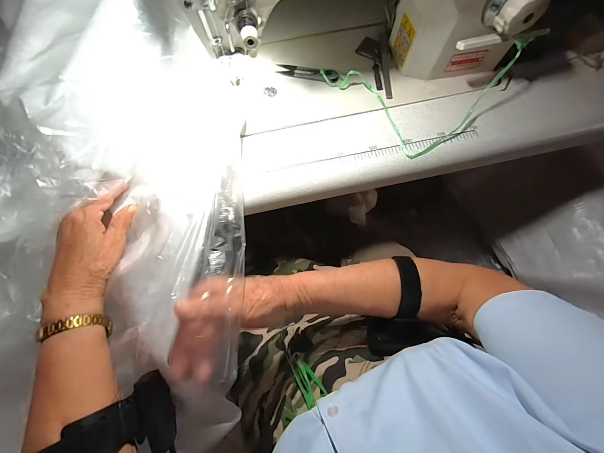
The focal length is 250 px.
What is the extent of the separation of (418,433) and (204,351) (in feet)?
0.605

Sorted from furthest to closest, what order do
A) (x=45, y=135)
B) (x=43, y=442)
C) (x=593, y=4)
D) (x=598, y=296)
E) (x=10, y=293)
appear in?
(x=598, y=296)
(x=593, y=4)
(x=10, y=293)
(x=45, y=135)
(x=43, y=442)

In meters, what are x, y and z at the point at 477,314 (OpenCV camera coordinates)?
(0.167, 0.084, 0.242)

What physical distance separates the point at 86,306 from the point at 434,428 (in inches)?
12.58

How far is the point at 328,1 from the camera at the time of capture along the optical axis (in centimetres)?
47.3

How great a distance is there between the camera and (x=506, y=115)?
0.365 m

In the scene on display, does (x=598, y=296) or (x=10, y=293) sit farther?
(x=598, y=296)

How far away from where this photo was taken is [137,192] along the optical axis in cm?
33.7

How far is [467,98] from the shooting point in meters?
0.375

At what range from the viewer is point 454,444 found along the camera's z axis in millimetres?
159

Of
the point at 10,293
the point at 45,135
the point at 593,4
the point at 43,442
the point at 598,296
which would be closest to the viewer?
the point at 43,442

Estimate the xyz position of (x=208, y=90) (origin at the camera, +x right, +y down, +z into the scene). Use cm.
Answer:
(-13.5, -19.4, 36.5)

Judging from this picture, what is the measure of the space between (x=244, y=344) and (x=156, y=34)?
18.19 inches

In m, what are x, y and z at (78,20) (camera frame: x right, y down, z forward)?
(-0.245, -0.226, 0.279)

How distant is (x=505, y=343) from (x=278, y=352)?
0.295 meters

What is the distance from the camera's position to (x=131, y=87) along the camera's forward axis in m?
0.307

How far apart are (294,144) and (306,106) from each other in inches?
2.84

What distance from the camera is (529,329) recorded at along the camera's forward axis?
0.200 meters

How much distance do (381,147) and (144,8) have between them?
0.327 meters

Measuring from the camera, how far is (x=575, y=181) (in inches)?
19.62

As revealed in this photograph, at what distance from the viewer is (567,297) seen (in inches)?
19.74

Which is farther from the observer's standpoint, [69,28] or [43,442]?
[69,28]

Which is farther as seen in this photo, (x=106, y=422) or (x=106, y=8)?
(x=106, y=8)
